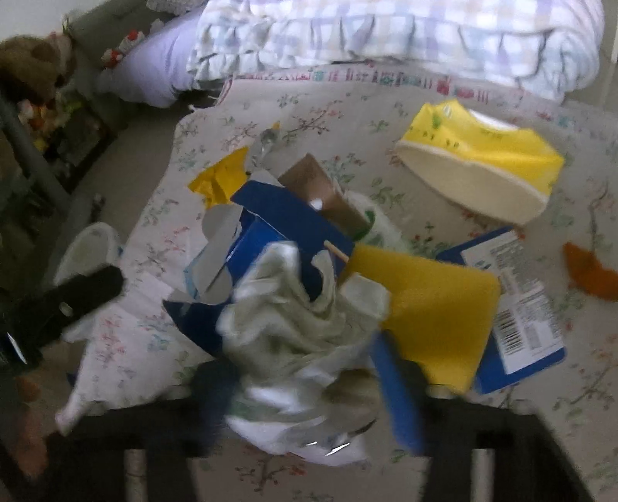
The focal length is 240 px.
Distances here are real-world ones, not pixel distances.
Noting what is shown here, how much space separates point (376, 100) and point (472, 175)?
14.5 cm

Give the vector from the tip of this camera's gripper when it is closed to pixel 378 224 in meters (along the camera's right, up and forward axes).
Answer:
(0.044, 0.057, 0.032)

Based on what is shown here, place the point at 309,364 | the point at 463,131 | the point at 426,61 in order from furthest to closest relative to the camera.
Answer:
the point at 426,61 > the point at 463,131 > the point at 309,364

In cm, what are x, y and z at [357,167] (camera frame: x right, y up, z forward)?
(4.2, 7.7, 20.9)

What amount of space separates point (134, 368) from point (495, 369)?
28.9 cm

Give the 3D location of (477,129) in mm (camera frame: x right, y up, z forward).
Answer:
(115, 88, 132)

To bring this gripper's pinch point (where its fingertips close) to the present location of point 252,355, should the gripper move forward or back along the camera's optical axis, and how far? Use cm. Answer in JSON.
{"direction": "back", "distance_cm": 3.4}

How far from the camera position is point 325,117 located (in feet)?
0.793

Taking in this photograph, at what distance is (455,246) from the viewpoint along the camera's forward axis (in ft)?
0.527

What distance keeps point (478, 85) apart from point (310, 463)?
374 millimetres

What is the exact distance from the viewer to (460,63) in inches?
6.89

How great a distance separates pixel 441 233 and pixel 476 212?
35 mm

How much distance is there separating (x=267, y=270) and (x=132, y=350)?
7.89 inches

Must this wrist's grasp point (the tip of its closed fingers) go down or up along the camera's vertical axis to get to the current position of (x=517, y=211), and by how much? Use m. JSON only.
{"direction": "up", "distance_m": 0.068}

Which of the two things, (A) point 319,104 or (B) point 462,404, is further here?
(A) point 319,104

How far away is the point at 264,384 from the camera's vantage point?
0.093 metres

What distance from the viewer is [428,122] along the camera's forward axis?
15.7 cm

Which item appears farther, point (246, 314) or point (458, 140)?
point (458, 140)

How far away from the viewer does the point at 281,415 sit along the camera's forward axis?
9.4 cm

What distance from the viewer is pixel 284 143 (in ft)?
0.796

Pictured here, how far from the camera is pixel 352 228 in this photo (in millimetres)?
159

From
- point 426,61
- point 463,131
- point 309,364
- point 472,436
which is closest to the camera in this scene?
point 472,436

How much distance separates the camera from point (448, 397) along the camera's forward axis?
6.4 cm

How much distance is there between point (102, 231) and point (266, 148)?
0.277m

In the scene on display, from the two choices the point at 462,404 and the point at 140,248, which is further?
the point at 140,248

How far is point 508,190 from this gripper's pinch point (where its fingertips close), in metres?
0.163

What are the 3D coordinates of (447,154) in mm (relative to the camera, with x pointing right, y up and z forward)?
(104, 77, 160)
